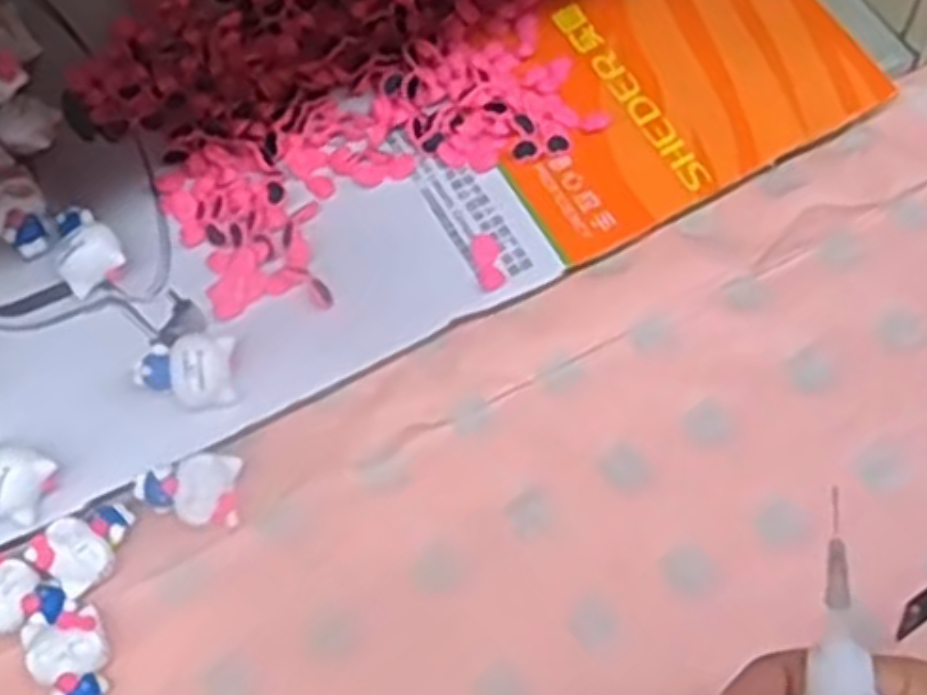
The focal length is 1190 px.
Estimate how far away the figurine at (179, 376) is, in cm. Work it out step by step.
Opposite edges: (135, 371), (232, 371)
Actual size ~ 3.5 cm
Size in the image = 232 - 135 = 97 px
Depth = focal length * actual size / size in the image = 1190 * 3.5 / 97 = 42.9 cm
